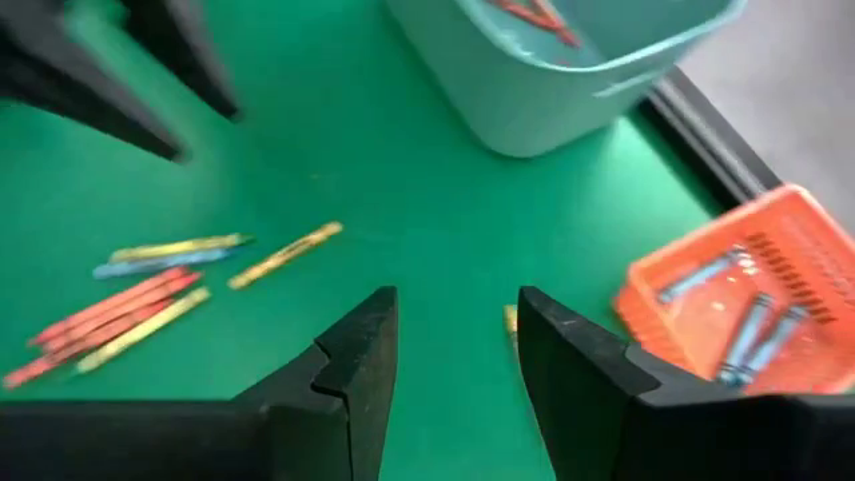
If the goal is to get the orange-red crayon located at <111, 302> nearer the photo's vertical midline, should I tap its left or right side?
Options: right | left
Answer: left
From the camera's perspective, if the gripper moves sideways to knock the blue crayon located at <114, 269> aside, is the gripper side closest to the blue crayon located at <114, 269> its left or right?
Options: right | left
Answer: left
